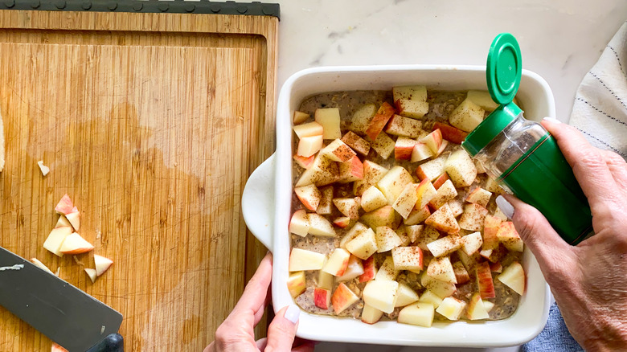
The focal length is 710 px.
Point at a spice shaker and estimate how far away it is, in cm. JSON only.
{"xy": [526, 150], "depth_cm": 49.6}
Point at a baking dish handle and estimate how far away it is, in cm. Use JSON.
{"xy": [260, 202], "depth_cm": 57.8}
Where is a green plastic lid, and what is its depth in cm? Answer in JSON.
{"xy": [498, 91], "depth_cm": 48.3}
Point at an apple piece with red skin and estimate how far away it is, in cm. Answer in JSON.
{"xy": [403, 127], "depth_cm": 58.8}
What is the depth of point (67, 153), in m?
0.625
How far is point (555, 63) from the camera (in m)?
0.624
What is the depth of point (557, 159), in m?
0.486
